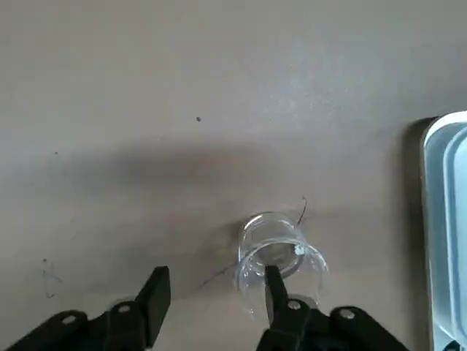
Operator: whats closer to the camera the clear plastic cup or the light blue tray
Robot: The light blue tray
